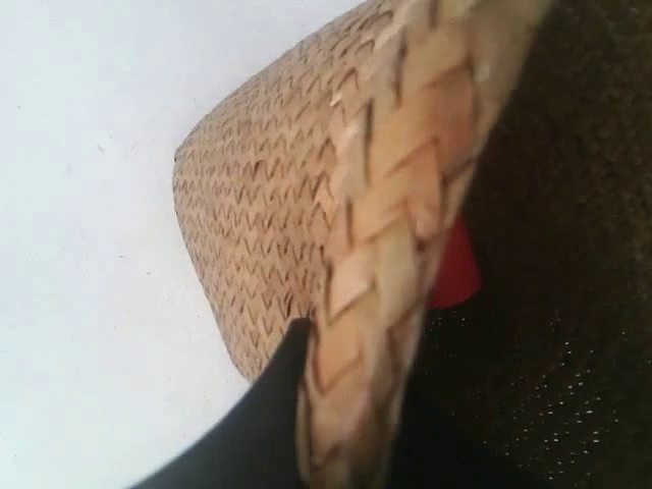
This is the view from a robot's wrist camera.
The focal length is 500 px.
Question: depth from camera for the surface at [195, 26]
I need it in meters. Number only.
Answer: 0.280

Question: Based on this photo, what's the distance between the surface at [649, 171] and the surface at [195, 26] (meters)? Number only.
Answer: 0.238

Question: What's the depth to the surface at [143, 122] (meters)? Number only.
Answer: 0.271

